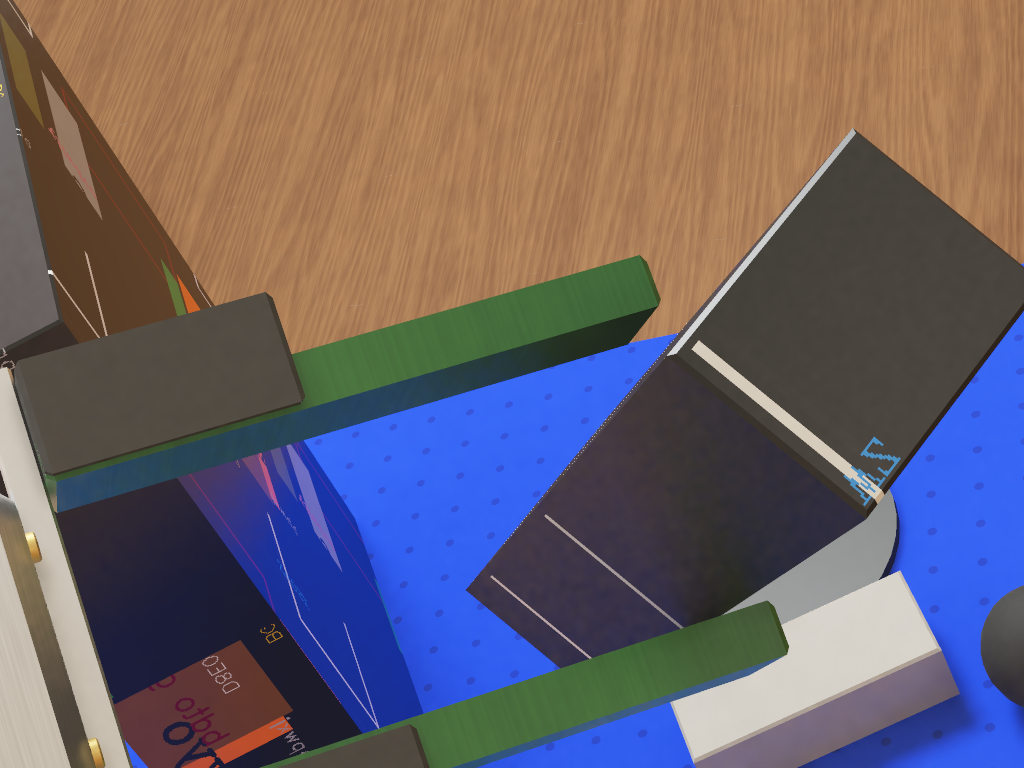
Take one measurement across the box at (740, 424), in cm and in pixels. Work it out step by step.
Physical size ≈ 3.5 cm
Endpoints: (660, 356), (857, 524)
Size in pixels = √((857 - 660)² + (524 - 356)²) = 259 px
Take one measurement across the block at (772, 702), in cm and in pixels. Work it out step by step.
Physical size ≈ 8.4 cm
Endpoints: (686, 742), (931, 631)
Size in pixels = √((931 - 686)² + (742 - 631)²) = 269 px
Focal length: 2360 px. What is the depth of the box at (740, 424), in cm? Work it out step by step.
Depth = focal length · physical size / size in pixels = 2360 · 3.5 / 259 = 31.9 cm
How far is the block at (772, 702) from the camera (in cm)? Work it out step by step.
Depth = focal length · physical size / size in pixels = 2360 · 8.4 / 269 = 73.7 cm
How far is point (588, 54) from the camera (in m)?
2.51
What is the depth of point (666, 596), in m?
0.40
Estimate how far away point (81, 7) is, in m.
2.99
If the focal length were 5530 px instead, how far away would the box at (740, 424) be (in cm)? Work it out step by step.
Depth = focal length · physical size / size in pixels = 5530 · 3.5 / 259 = 74.7 cm
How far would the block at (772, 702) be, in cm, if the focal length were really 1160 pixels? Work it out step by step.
Depth = focal length · physical size / size in pixels = 1160 · 8.4 / 269 = 36.2 cm
